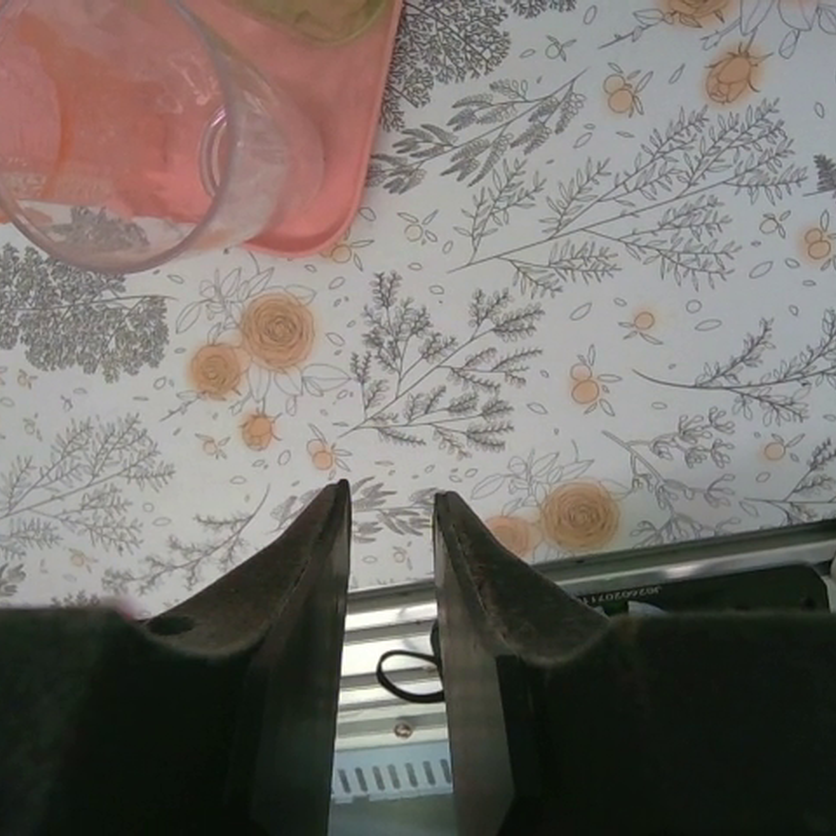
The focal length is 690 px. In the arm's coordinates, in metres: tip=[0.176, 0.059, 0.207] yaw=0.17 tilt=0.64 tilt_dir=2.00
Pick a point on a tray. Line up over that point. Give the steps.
Tray: at (352, 122)
Spot straight below the gripper: (473, 357)
Error right in the image ≈ -0.058 m
Error up in the image ≈ 0.108 m
Image right, in the arm's axes = (cos(yaw), sin(yaw)) = (cos(0.17), sin(0.17)) = (0.986, 0.169)
Image up, in the arm's axes = (-sin(yaw), cos(yaw)) = (-0.169, 0.986)
Move = error right × image right + error up × image up = -0.058 × (0.986, 0.169) + 0.108 × (-0.169, 0.986) = (-0.075, 0.097) m
Goal = tip + move = (0.176, 0.059) + (-0.075, 0.097) = (0.101, 0.156) m
Length of the move = √((-0.075)² + 0.097²) = 0.123 m
Lined up to begin with (within 0.02 m)? 0.123 ≥ 0.02, so no
